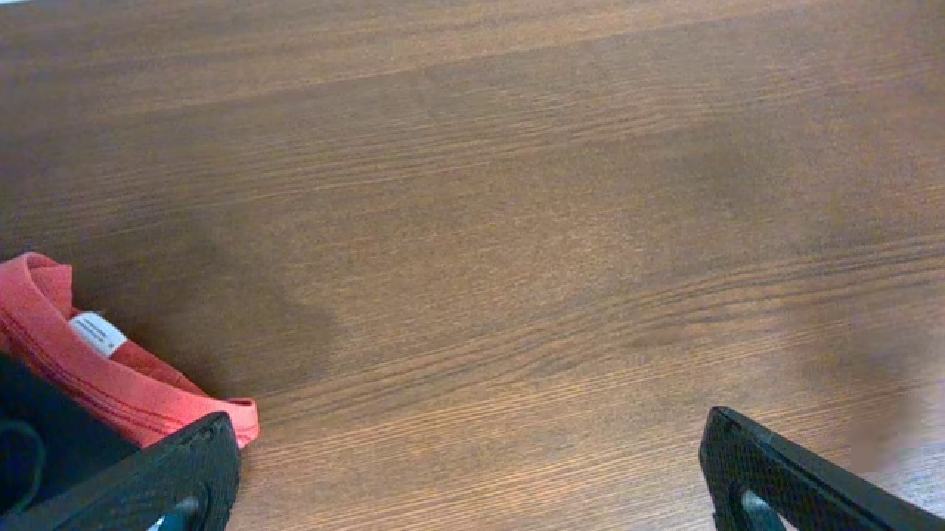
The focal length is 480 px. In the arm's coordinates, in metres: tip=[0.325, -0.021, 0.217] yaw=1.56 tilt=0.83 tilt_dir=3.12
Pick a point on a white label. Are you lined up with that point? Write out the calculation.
White label: pixel (98, 332)
Going straight down, the gripper lands at: (467, 448)
Error right in the image ≈ -0.200 m
Error up in the image ≈ 0.056 m
Image right, in the arm's axes = (cos(yaw), sin(yaw)) = (cos(1.56), sin(1.56)) = (0.011, 1.000)
Image up, in the arm's axes = (-sin(yaw), cos(yaw)) = (-1.000, 0.011)
Move = error right × image right + error up × image up = -0.200 × (0.011, 1.000) + 0.056 × (-1.000, 0.011) = (-0.058, -0.199) m
Target = tip + move = (0.325, -0.021) + (-0.058, -0.199) = (0.267, -0.220) m
Distance to move = √((-0.058)² + (-0.199)²) = 0.207 m
Lined up (within 0.02 m)? 0.207 ≥ 0.02, so no
